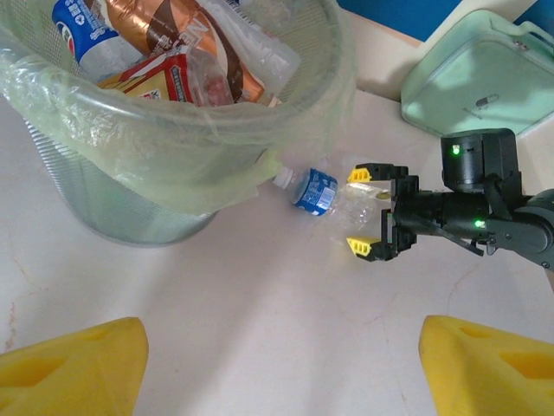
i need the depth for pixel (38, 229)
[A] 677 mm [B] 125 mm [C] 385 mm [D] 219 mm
C

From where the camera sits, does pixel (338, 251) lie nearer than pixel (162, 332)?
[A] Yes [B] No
B

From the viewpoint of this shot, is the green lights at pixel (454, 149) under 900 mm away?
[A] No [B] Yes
B

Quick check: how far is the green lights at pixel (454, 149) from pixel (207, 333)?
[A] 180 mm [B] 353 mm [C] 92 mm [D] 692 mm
B

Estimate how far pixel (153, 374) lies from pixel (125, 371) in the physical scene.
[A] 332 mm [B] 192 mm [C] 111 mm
A

